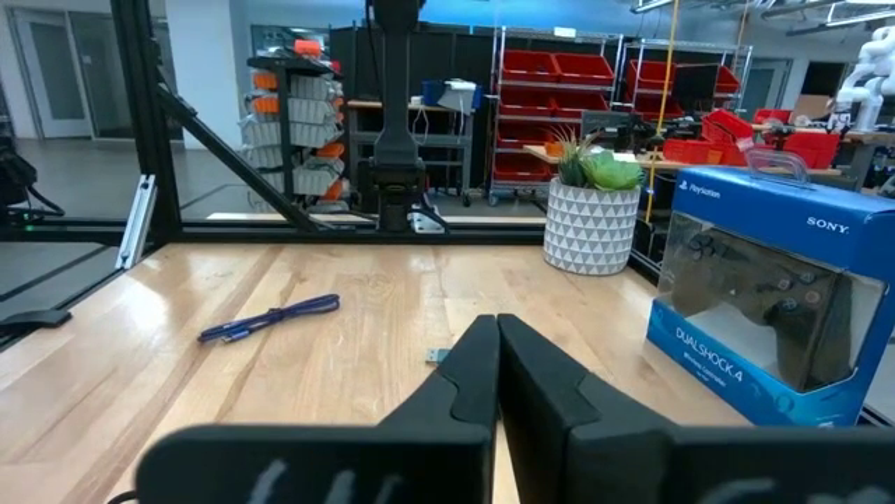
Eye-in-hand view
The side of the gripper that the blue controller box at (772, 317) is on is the right.
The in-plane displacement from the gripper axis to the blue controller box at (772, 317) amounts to 24.2 cm to the right and 11.2 cm down.
